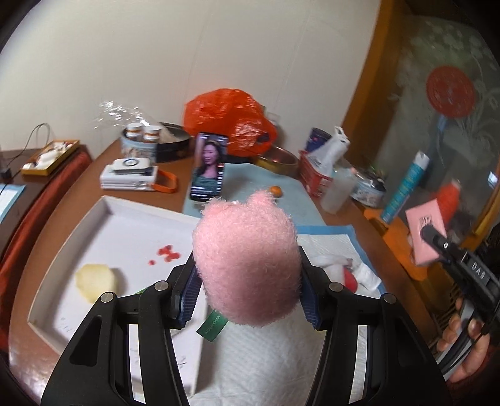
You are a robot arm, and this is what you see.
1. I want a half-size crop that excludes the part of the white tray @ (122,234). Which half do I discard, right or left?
left
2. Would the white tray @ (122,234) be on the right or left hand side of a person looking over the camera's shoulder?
left
